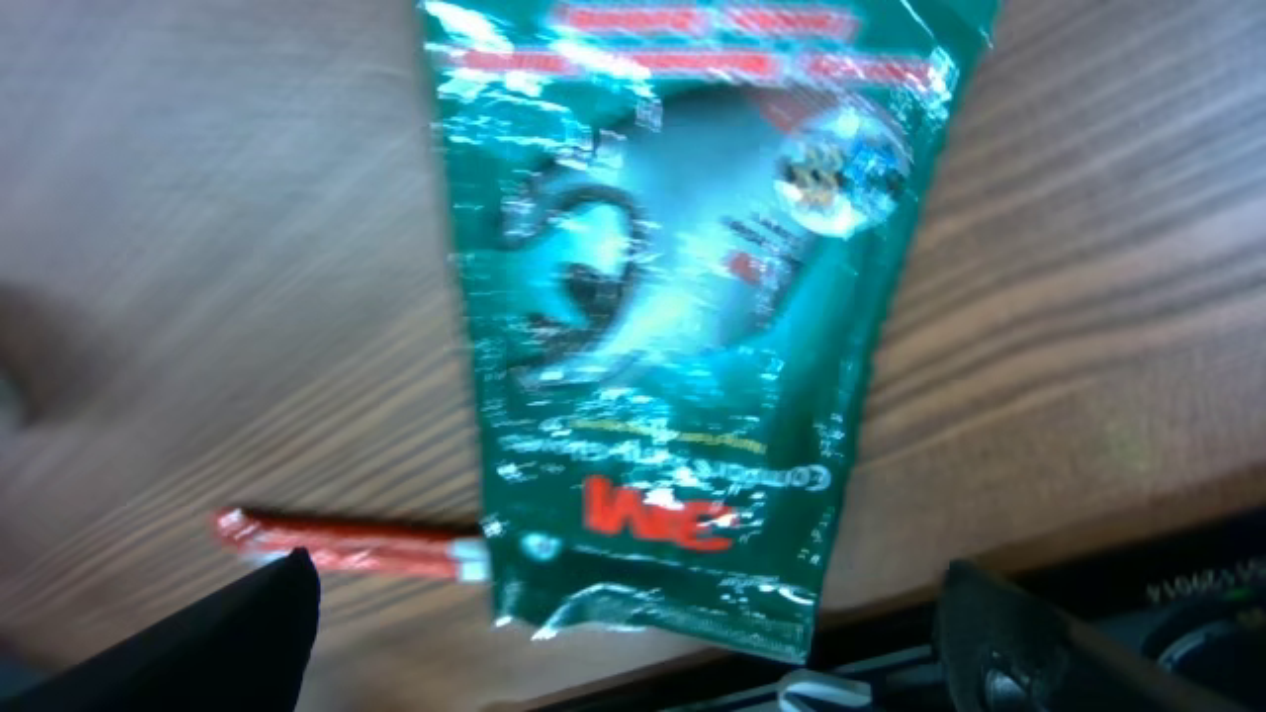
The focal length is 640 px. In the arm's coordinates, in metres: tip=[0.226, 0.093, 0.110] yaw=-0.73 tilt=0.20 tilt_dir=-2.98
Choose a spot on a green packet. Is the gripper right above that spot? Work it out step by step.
Green packet: pixel (693, 141)
Where the gripper would land: (676, 270)
Gap right in the picture ≈ 0.002 m
Gap up in the picture ≈ 0.037 m
Picture right, in the arm's axes = (cos(yaw), sin(yaw)) = (cos(-0.73), sin(-0.73)) = (0.745, -0.667)
Picture up, in the arm's axes = (-sin(yaw), cos(yaw)) = (0.667, 0.745)
Move = gap right × picture right + gap up × picture up = 0.002 × (0.745, -0.667) + 0.037 × (0.667, 0.745) = (0.026, 0.026) m
Target = tip + move = (0.226, 0.093) + (0.026, 0.026) = (0.252, 0.119) m
Distance to move = √(0.026² + 0.026²) = 0.037 m
Lined up (within 0.02 m)? 0.037 ≥ 0.02, so no
